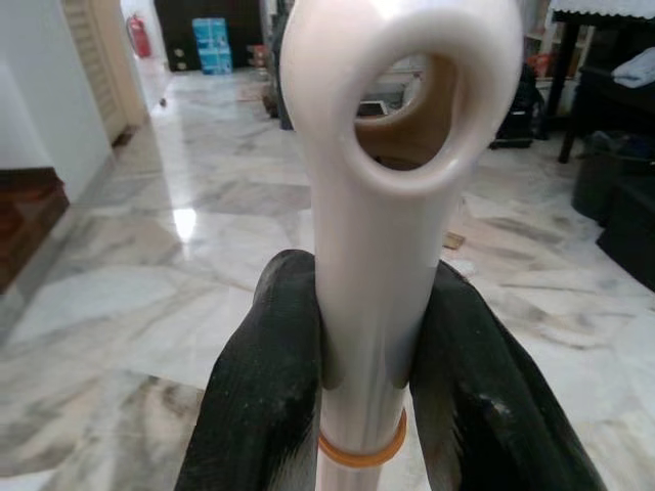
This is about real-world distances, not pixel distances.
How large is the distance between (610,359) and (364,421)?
1179 mm

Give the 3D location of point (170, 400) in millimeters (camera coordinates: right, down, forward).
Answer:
(-370, 362, 959)

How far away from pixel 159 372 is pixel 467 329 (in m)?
1.092

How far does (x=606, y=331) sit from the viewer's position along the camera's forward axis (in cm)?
110.0

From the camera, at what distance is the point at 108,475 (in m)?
0.831

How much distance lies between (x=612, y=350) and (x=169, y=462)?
3.525 ft

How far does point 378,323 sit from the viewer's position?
7.0cm

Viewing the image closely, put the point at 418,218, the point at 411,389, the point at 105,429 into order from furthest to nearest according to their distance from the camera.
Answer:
the point at 105,429
the point at 411,389
the point at 418,218

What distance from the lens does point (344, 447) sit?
9.9cm

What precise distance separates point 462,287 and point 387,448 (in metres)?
0.050

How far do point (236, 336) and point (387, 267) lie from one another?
0.089ft

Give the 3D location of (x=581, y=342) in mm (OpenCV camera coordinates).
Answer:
(648, 254, 1069)

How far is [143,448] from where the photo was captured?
871 mm

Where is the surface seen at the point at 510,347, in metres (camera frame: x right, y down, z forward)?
(0.029, 0.017, 0.068)

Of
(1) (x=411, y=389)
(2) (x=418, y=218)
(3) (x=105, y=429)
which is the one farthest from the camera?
(3) (x=105, y=429)

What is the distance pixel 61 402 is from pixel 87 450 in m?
0.158

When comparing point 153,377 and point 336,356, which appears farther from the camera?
point 153,377

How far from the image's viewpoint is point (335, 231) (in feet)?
0.205

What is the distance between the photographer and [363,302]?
0.067m

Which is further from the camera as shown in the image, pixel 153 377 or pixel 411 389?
pixel 153 377

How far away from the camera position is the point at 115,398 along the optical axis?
3.163ft

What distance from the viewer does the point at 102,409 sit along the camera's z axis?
3.094 ft
